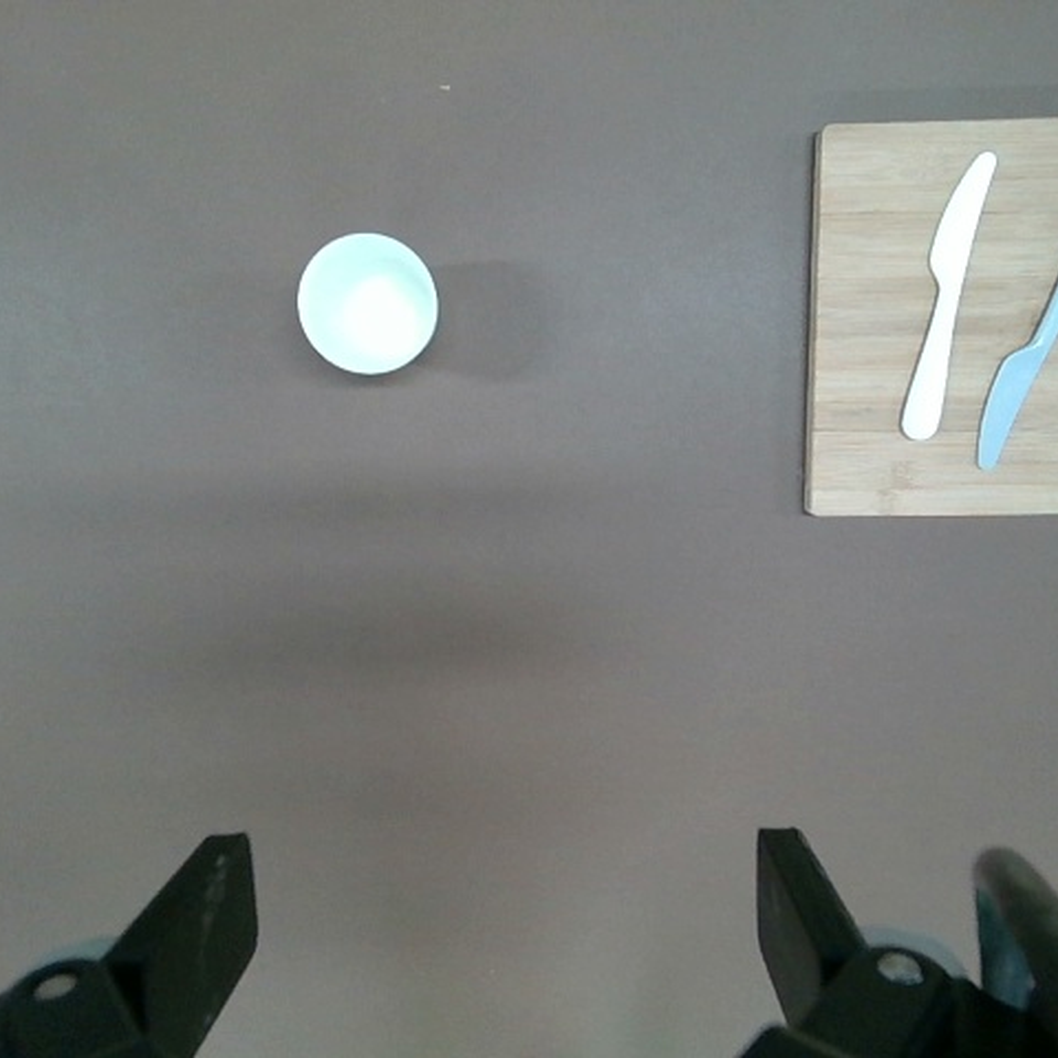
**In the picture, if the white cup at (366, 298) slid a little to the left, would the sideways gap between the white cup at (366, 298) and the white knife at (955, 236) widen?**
Yes.

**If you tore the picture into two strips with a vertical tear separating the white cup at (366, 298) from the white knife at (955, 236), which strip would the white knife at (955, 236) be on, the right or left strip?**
Right.

